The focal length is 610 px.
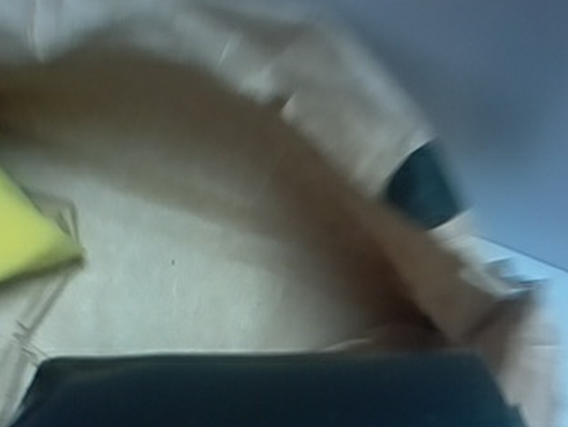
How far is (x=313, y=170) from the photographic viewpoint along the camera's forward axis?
21.0 centimetres

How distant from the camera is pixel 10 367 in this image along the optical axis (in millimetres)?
204

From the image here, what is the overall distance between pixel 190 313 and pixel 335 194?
7.1 cm

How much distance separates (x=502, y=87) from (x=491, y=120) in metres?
0.016

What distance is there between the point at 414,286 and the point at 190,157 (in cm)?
9.6

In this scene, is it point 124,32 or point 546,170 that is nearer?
point 124,32

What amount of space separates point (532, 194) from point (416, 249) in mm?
76

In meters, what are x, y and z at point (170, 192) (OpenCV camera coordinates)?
(-0.044, -0.009, 0.238)

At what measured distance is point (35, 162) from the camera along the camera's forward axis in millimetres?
226

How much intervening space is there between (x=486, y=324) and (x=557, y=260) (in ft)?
0.407

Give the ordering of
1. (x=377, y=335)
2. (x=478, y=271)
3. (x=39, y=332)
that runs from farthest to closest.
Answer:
(x=377, y=335) → (x=39, y=332) → (x=478, y=271)

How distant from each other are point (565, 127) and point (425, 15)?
6.1 centimetres

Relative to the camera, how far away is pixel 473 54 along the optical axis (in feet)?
0.578

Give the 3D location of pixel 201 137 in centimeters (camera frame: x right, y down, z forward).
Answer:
(-3.0, -2.8, 22.7)

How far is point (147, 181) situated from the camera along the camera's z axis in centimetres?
23.5

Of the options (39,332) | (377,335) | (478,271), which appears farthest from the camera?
(377,335)

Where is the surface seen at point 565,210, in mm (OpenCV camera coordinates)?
(106, -1, 236)

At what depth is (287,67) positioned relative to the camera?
174 millimetres

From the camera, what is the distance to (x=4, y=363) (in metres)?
0.204

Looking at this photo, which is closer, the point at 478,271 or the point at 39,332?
the point at 478,271

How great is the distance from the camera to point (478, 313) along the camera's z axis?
0.548 feet

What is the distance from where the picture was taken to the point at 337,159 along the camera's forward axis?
172 mm

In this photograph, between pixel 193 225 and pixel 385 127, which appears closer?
pixel 385 127
